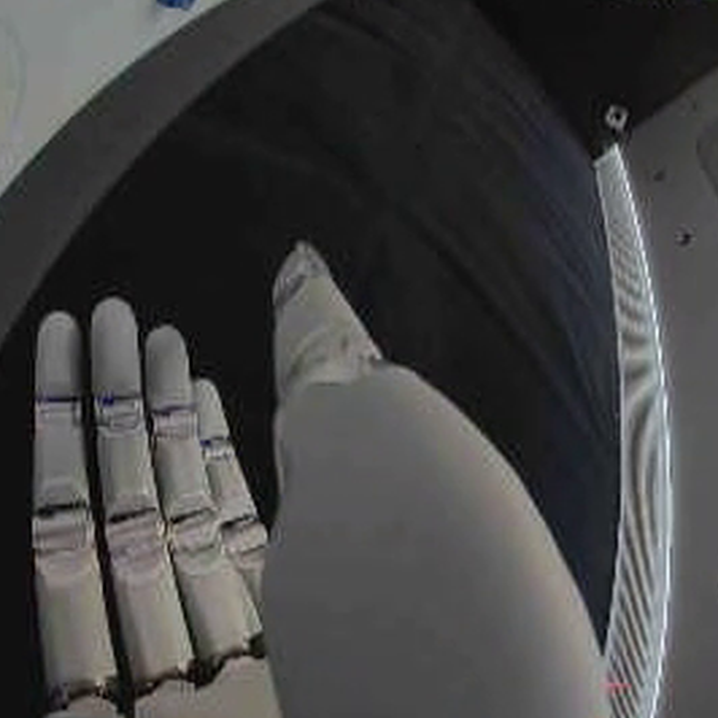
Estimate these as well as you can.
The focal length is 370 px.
Q1. Give me the range from the camera to the spot at pixel 392,246. Use a full sentence.
A1. In camera coordinates, the spot at pixel 392,246 has a depth of 0.91 m.

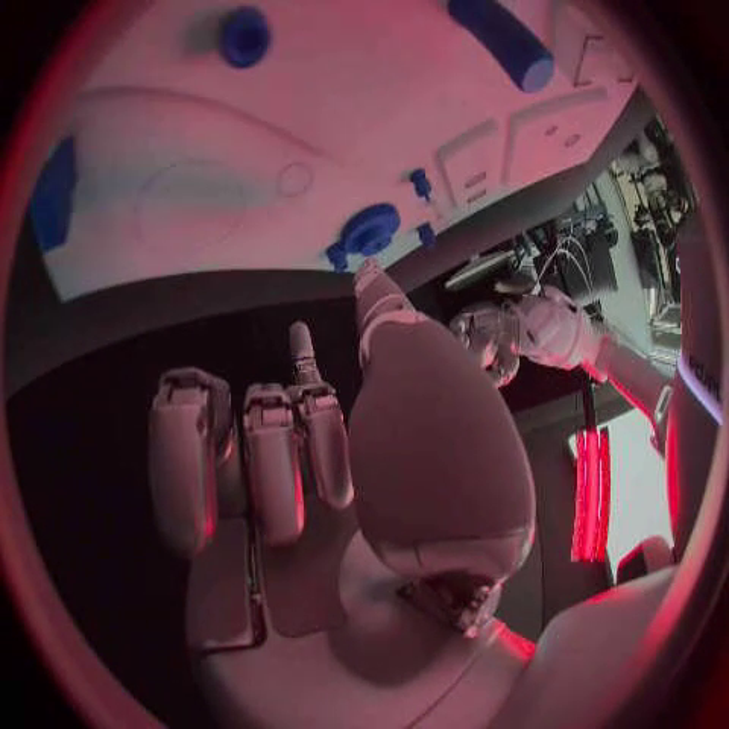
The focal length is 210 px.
Q2. Give me the range from the camera to the spot at pixel 315,219. Use a full sentence.
A2. In camera coordinates, the spot at pixel 315,219 has a depth of 0.15 m.

